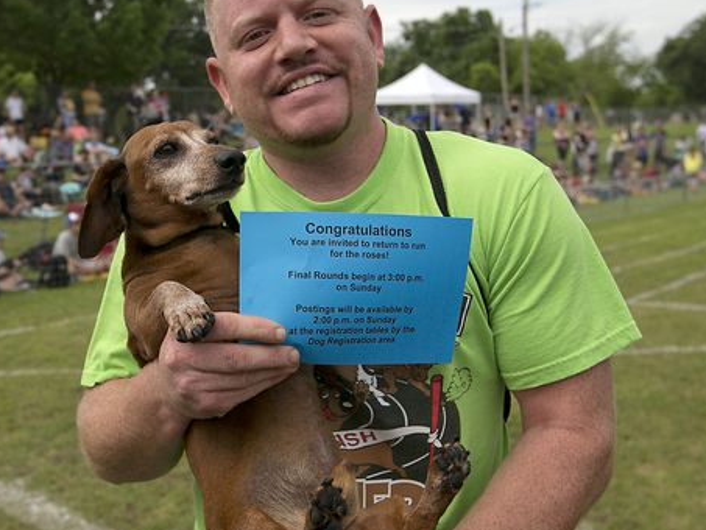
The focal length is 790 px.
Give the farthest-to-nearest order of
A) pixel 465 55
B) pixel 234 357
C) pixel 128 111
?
pixel 465 55 → pixel 128 111 → pixel 234 357

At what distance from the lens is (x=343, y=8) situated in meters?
1.74

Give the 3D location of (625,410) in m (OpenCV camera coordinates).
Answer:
(2.14, 1.14, 6.17)

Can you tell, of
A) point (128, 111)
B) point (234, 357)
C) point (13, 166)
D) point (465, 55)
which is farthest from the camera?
point (465, 55)

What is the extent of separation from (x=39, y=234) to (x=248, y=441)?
15789 millimetres

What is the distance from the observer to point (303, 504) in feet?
5.25

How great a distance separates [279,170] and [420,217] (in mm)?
509

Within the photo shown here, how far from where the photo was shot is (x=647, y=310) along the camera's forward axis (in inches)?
379

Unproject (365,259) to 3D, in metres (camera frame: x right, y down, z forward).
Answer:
(0.02, -0.01, 1.48)

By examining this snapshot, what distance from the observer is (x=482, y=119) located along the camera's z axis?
31.1 m

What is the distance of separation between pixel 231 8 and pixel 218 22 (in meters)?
0.07

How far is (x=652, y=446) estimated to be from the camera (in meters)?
5.47

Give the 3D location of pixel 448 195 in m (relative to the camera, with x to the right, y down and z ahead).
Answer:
(0.21, -0.15, 1.76)

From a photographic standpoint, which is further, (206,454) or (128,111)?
(128,111)

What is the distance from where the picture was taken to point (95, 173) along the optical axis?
6.42ft

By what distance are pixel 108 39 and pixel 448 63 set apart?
4531 centimetres

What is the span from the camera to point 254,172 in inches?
78.3

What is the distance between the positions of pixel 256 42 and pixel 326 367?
72 centimetres

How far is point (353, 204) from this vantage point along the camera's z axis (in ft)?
5.84

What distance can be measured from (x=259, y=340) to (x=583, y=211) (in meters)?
21.0

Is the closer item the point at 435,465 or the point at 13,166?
the point at 435,465

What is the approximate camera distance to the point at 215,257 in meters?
1.89

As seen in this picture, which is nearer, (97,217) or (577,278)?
(577,278)
